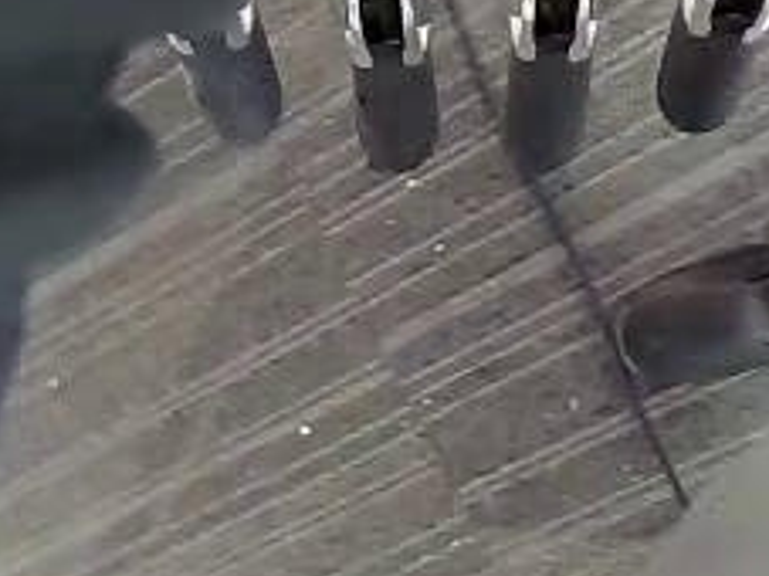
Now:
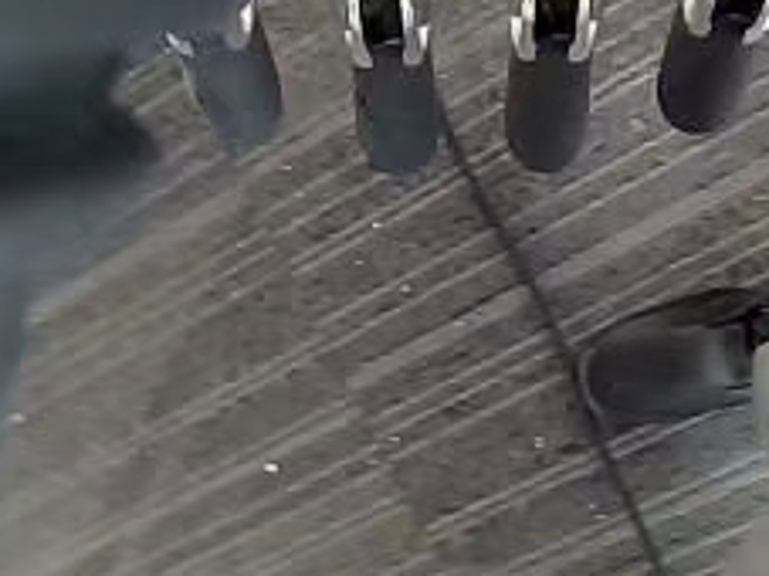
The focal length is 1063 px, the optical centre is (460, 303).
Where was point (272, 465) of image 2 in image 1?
[306, 427]
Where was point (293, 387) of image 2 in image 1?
[325, 349]
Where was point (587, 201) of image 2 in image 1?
[625, 156]
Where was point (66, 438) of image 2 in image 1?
[99, 401]
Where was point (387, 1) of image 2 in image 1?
on the gripper
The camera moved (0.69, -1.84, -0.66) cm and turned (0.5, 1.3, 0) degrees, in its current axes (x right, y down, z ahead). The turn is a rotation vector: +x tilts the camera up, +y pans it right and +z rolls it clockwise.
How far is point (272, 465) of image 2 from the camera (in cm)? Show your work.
In image 1: (306, 427)
Lens distortion: small
Without the rotation = (306, 427) rotated by (-0.5, -1.3, 0) degrees = (281, 437)
Shift in y = 437 - 465 = -28 px
Pixels from centre = 437 - 303 = 134 px
Depth = (focal length * move down - pixels from centre * move ahead) / shift = (1063 * (-1.84) - 134 * (-0.66)) / (-28) = (-1955.92 - (-88.44)) / (-28) = -1867.48 / (-28) = 66.7 cm
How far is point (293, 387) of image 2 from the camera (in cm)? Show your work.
In image 1: (325, 349)
Lens distortion: small
Without the rotation = (325, 349) rotated by (-0.5, -1.3, 0) degrees = (300, 358)
Shift in y = 358 - 387 = -29 px
Pixels from centre = 358 - 303 = 55 px
Depth = (focal length * move down - pixels from centre * move ahead) / shift = (1063 * (-1.84) - 55 * (-0.66)) / (-29) = (-1955.92 - (-36.3)) / (-29) = -1919.62 / (-29) = 66.2 cm
